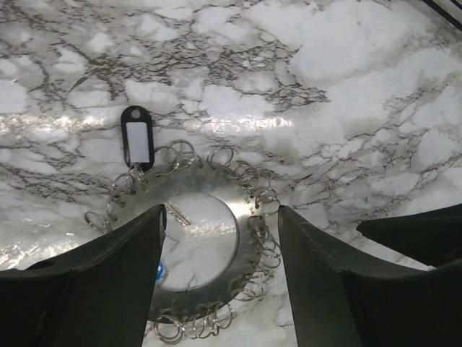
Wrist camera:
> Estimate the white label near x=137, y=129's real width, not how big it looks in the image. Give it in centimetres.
I'd say 1.4 centimetres.
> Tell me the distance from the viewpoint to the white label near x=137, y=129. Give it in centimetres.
20.6 centimetres, roughly.
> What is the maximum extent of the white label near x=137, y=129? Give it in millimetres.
Approximately 29 millimetres.
